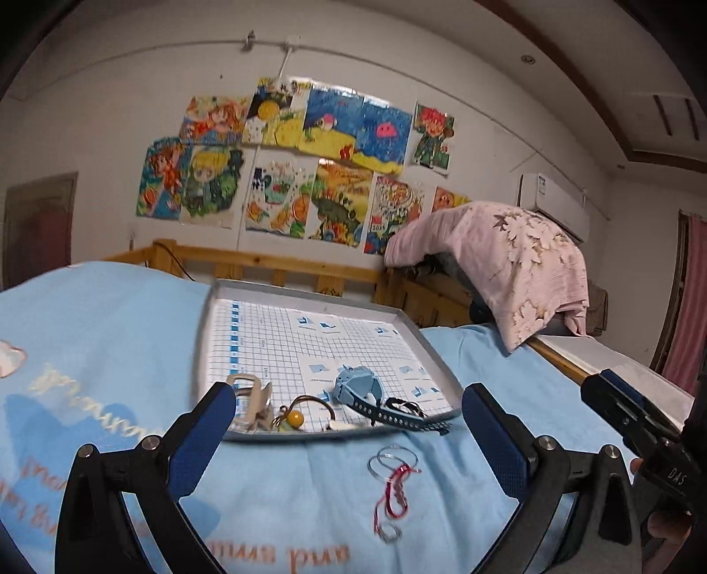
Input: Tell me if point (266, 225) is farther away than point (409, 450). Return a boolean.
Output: True
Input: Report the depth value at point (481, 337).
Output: 55.4 centimeters.
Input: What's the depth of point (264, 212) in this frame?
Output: 108.2 centimeters.
